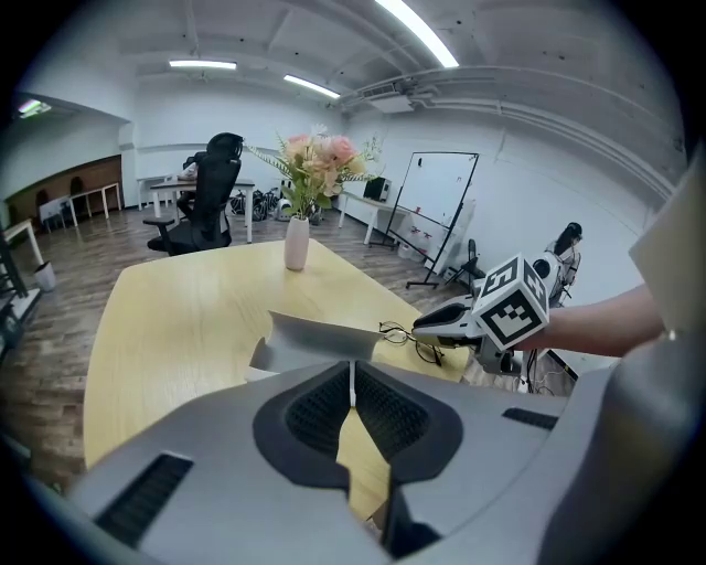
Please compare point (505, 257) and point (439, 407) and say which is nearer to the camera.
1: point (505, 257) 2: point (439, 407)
2: point (439, 407)
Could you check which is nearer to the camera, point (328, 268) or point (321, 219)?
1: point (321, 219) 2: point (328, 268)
2: point (328, 268)
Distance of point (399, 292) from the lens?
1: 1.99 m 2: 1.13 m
1: 1.99 m
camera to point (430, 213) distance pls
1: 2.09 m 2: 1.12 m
1: 2.09 m
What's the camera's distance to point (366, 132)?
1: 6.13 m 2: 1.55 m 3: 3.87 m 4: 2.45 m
3: 3.87 m
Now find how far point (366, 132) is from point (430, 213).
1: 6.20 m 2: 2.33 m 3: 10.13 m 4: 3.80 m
4: 3.80 m
